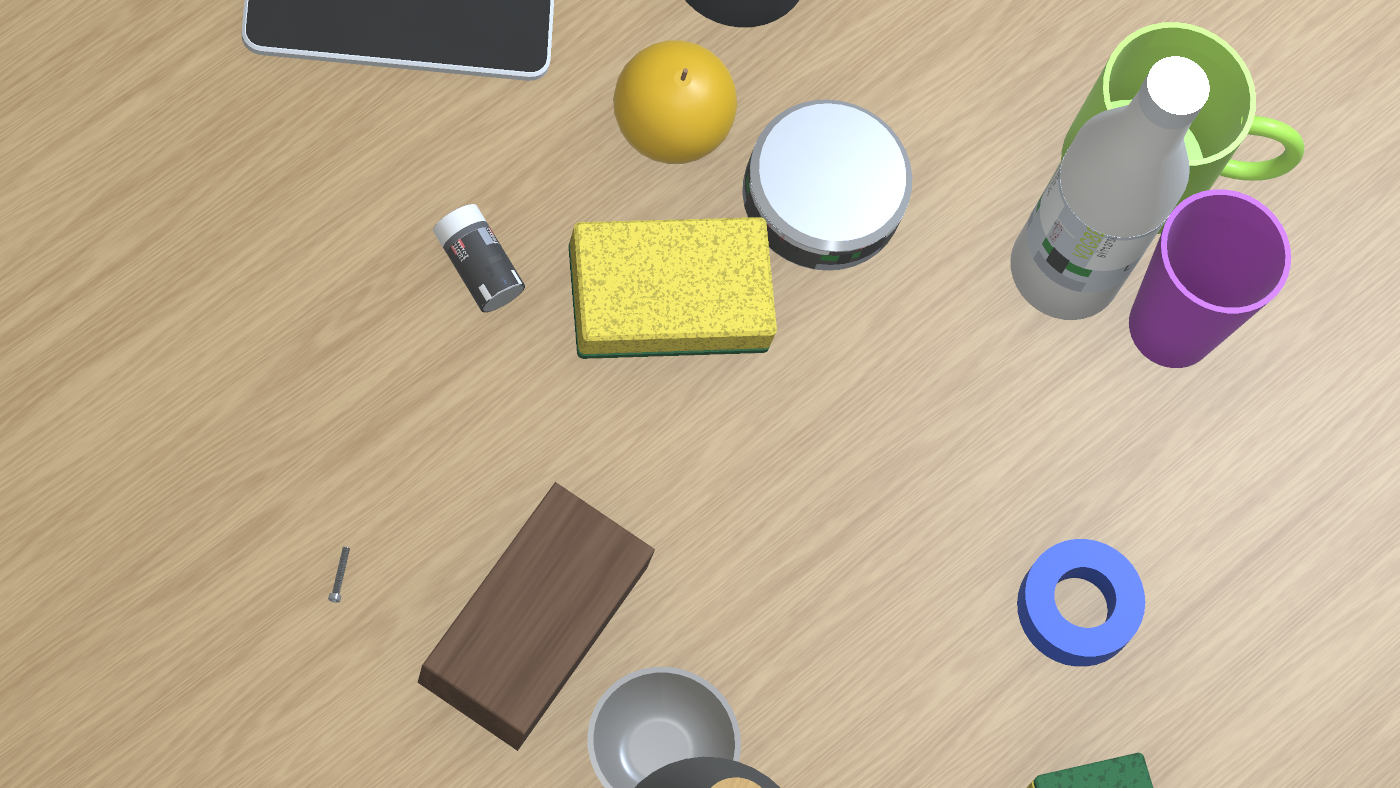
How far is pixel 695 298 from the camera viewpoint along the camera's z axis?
1.958 metres

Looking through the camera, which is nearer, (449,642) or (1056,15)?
(449,642)

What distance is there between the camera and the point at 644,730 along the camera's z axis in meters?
1.902

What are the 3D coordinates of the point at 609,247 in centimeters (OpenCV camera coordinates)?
(-4.6, -7.5, 196.0)

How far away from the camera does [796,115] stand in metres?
1.993

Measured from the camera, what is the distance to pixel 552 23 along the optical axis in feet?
6.638

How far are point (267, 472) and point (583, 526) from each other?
16.2cm

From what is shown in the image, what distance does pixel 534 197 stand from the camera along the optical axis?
1.995m

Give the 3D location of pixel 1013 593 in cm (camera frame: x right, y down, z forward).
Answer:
(15.9, 10.1, 195.8)

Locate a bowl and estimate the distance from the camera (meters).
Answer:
[658,725], 1.904 meters

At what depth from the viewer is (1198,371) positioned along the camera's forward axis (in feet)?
6.609

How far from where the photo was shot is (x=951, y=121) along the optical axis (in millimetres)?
2044

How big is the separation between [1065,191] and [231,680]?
18.73 inches

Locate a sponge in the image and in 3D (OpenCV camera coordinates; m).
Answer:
(672, 287), at (-0.014, -0.054, 1.958)

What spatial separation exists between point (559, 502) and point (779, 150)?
0.738ft

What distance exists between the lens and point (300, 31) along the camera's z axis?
2000 mm

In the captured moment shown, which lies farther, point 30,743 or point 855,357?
point 855,357

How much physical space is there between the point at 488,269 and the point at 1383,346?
0.477m

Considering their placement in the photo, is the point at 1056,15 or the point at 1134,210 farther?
the point at 1056,15
